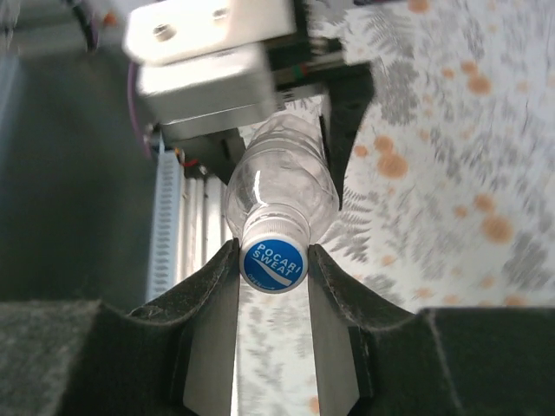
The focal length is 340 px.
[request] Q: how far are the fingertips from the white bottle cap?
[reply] 1.3 cm
